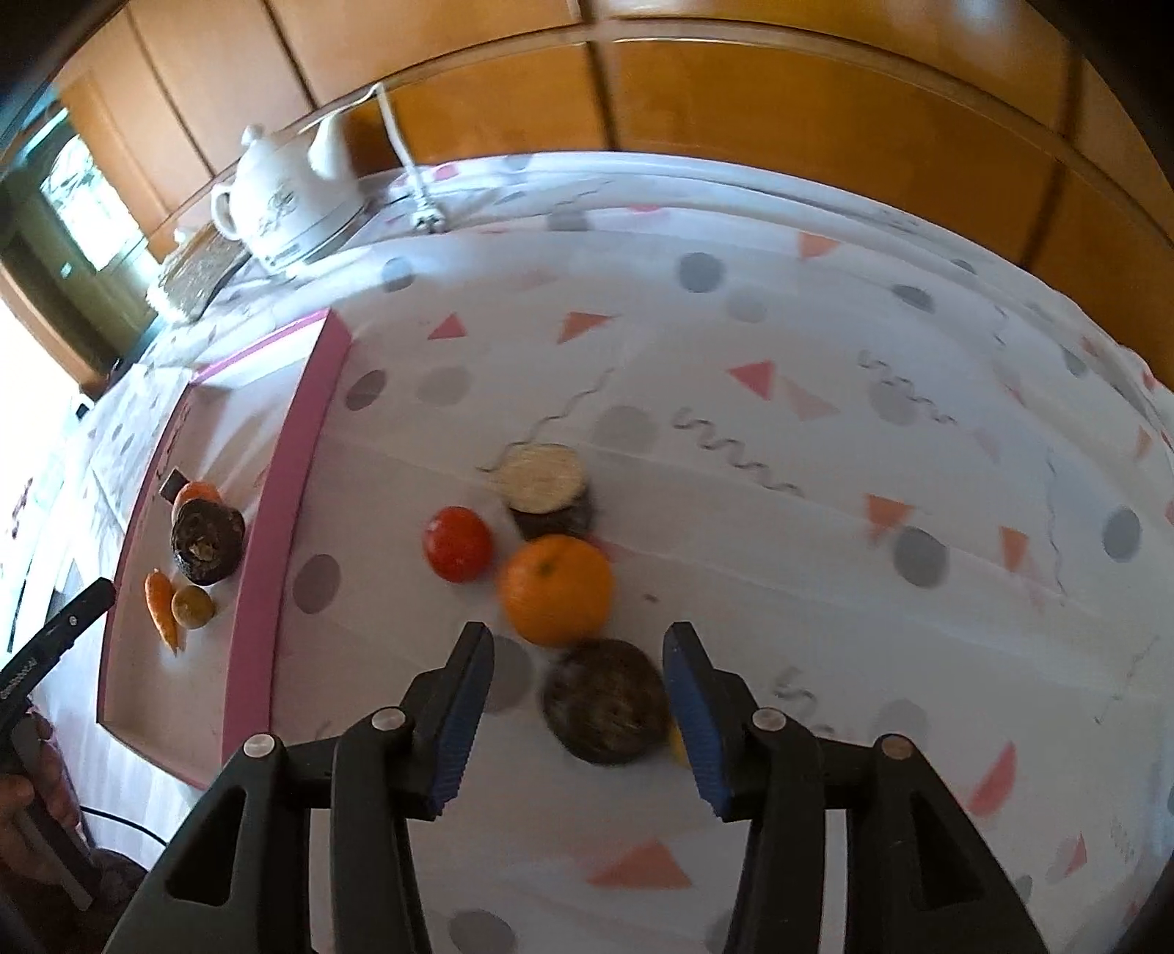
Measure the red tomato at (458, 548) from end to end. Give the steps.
Real size ~ 3.0 cm
Endpoints: (458, 506), (458, 582)
Apparent size = 582 - 506 = 76 px
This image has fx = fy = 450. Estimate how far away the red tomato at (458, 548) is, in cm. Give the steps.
Distance = focal length * real size / apparent size = 450 * 3.0 / 76 = 17.8 cm
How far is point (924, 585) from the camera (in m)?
0.146
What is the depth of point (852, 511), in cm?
16.8
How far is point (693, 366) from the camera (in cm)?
21.6
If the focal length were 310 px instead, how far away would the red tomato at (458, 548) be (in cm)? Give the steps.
Distance = focal length * real size / apparent size = 310 * 3.0 / 76 = 12.2 cm
